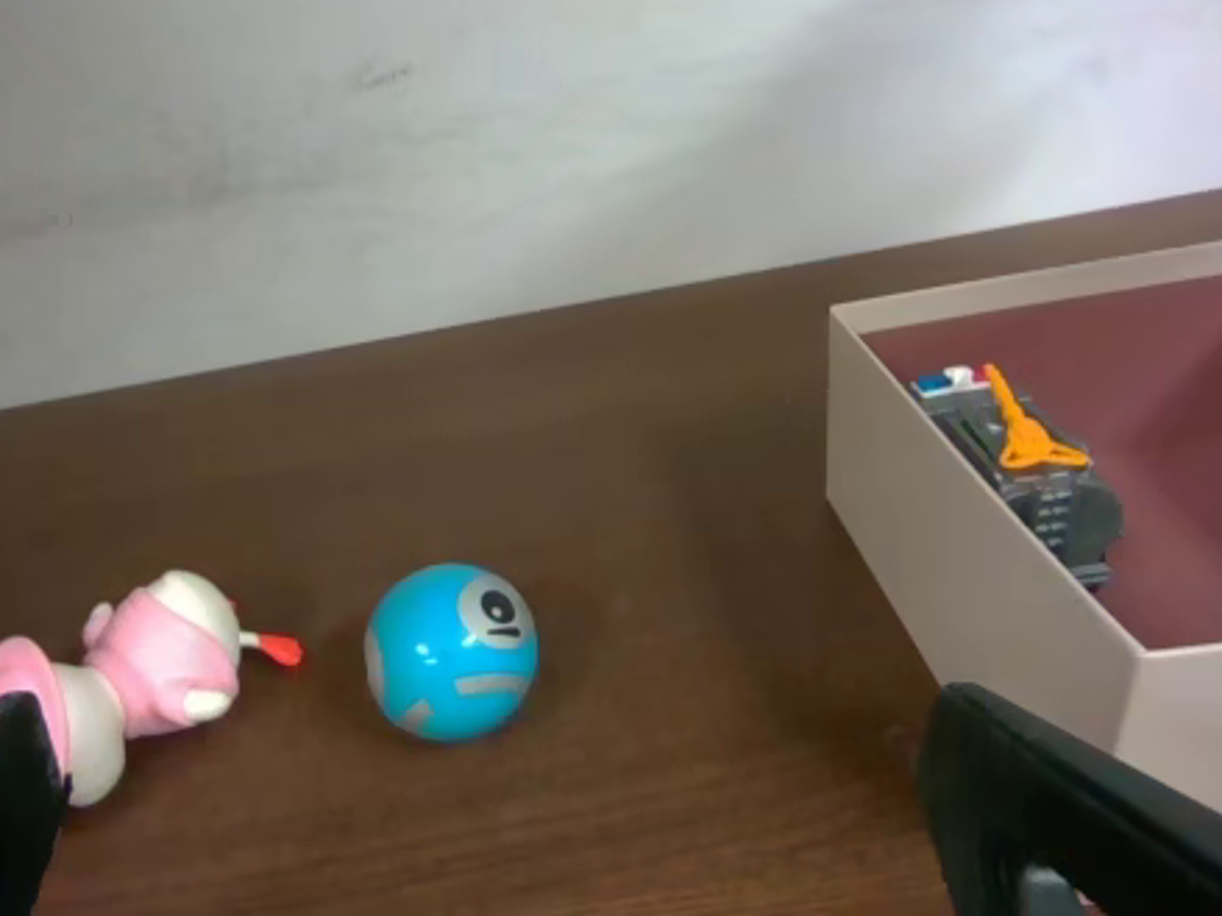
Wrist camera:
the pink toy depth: 12.6 inches
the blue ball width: 2.2 inches
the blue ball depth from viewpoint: 11.3 inches
